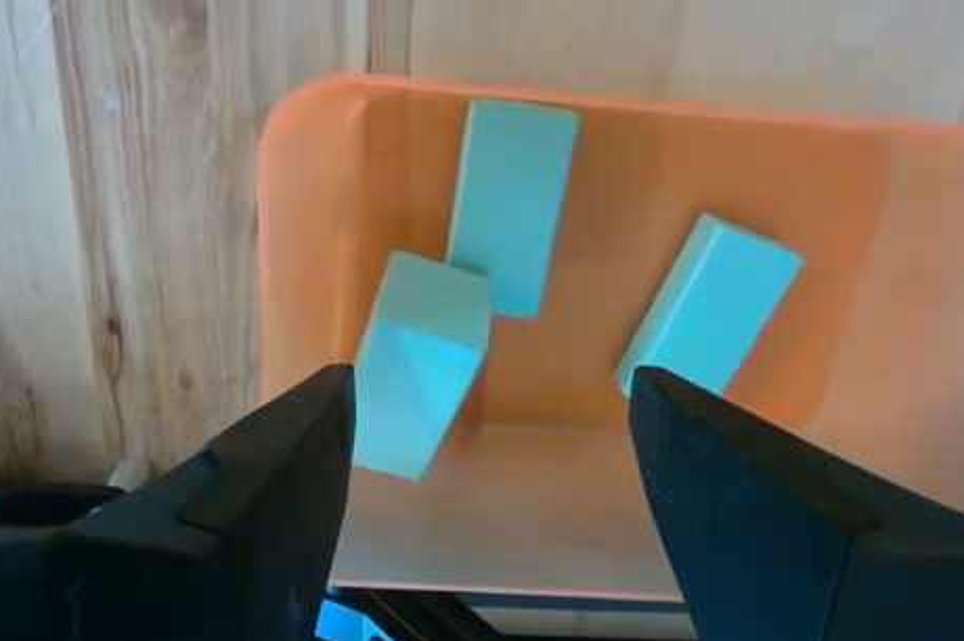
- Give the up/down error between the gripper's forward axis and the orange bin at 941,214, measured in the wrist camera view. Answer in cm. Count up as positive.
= +0.3
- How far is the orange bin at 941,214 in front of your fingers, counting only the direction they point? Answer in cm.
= 11.2
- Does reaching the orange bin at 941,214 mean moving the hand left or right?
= right
